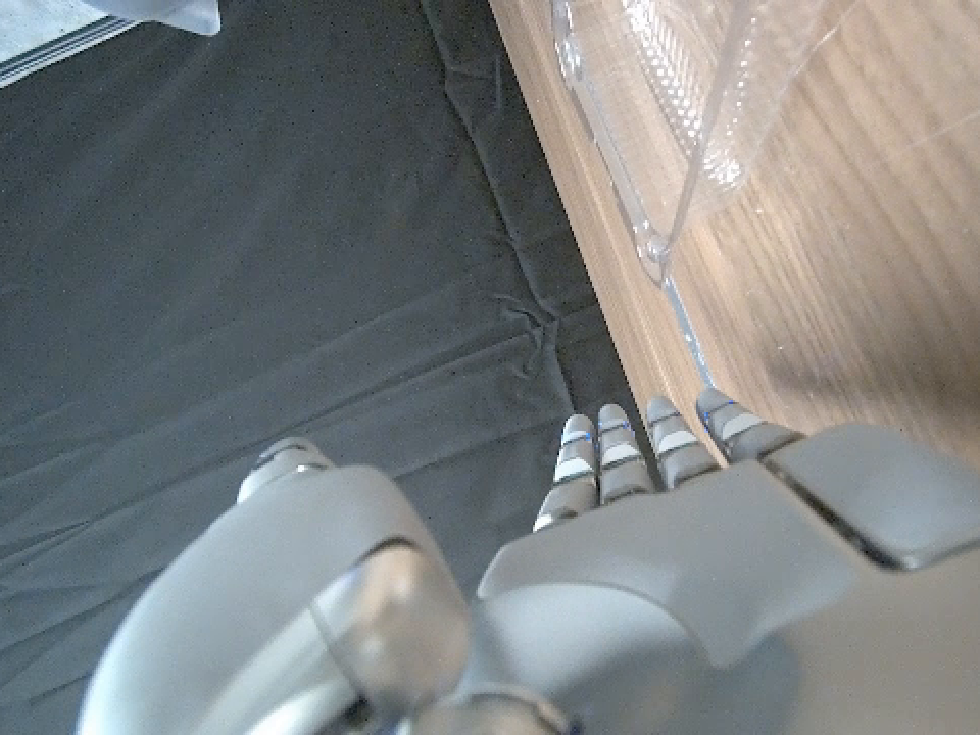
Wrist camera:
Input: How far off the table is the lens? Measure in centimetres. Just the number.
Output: 9.6
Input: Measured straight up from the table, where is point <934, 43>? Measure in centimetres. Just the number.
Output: 0.0
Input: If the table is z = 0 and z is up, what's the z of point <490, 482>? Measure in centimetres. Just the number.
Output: 19.3
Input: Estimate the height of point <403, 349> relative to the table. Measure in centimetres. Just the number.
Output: 25.4
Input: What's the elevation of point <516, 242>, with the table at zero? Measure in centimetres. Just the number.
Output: 7.5
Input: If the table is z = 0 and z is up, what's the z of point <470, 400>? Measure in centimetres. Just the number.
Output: 19.0
